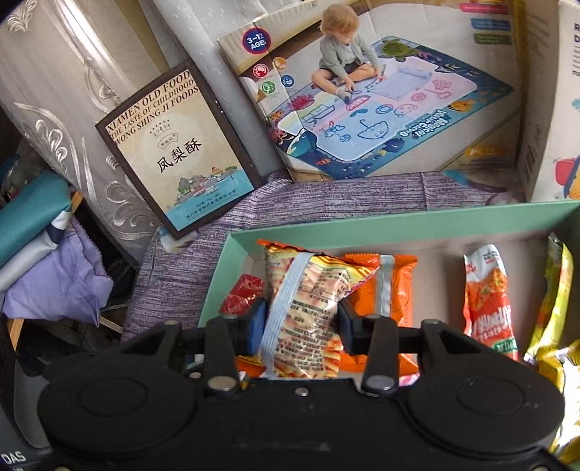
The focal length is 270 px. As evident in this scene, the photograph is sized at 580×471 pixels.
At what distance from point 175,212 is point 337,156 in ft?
0.820

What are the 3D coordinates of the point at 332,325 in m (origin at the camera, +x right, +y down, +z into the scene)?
(0.015, 0.041, 0.124)

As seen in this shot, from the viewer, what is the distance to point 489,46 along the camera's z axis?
0.158 metres

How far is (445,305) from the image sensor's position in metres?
0.208

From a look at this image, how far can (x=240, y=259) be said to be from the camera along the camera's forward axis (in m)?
0.298

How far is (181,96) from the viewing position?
0.289m

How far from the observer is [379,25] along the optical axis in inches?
7.21

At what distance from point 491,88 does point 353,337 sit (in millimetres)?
279

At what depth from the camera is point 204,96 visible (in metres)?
0.297

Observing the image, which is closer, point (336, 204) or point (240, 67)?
point (240, 67)

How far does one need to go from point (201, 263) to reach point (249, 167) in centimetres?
15.1

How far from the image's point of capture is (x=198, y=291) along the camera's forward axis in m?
0.330

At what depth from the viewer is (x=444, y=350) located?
0.065 meters

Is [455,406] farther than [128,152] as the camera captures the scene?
No

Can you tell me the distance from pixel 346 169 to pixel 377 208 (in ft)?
0.242

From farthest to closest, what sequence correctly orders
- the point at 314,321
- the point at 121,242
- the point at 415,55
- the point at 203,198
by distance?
the point at 121,242, the point at 203,198, the point at 415,55, the point at 314,321

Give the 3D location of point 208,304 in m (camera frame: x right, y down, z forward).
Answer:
(-0.088, 0.063, 0.243)

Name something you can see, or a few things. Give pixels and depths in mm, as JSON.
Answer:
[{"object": "orange-and-yellow chip bag", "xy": [306, 319], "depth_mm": 124}]
